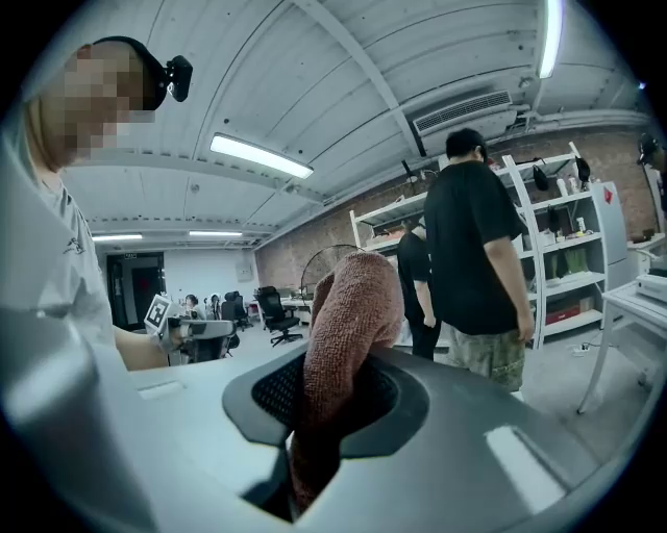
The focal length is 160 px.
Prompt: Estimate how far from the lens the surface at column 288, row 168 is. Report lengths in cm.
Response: Estimated at 168.6 cm.

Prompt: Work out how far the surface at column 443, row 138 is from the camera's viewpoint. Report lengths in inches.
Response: Maybe 57.3 in.

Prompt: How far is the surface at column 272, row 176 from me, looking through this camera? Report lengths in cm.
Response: 231.3 cm from the camera.

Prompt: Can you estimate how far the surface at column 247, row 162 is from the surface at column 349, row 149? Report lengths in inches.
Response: My estimate is 59.1 in.

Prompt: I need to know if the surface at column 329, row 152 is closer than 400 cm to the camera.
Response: yes

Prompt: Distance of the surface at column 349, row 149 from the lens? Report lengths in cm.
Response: The surface at column 349, row 149 sits about 201.5 cm away.

